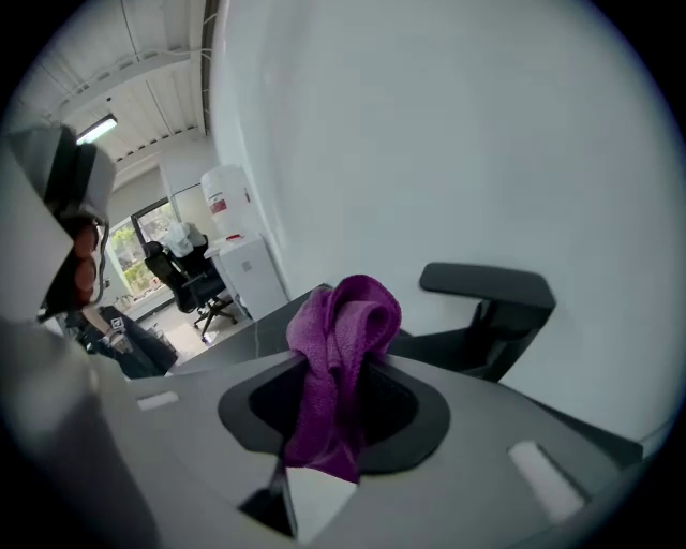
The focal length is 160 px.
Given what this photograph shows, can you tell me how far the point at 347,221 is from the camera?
28.8 cm

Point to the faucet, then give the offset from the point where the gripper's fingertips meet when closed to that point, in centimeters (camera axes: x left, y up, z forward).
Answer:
(488, 299), offset (-10.2, 3.5, -2.2)

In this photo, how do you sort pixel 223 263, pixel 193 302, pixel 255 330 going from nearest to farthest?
pixel 255 330, pixel 223 263, pixel 193 302

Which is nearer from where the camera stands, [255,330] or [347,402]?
[347,402]

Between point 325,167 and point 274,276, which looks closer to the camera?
point 325,167

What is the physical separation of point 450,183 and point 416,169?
4.2cm

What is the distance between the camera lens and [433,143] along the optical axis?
0.126 meters

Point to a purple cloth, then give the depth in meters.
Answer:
(340, 354), 0.092 meters

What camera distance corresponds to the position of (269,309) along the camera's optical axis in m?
1.079

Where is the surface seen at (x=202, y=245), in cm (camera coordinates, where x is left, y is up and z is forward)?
(165.5, 31.9, 153.7)

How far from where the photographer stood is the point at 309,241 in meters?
0.458

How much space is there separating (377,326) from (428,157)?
0.571 ft

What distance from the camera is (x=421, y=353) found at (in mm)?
127

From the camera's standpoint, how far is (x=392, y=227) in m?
0.219

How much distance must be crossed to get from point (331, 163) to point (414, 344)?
0.292 meters

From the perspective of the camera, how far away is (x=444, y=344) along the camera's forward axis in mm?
126

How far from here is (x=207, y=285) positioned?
61.64 inches

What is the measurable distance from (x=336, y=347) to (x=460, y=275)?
0.346ft

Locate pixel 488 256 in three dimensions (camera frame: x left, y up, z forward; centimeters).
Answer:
(-15.0, 1.6, 13.4)
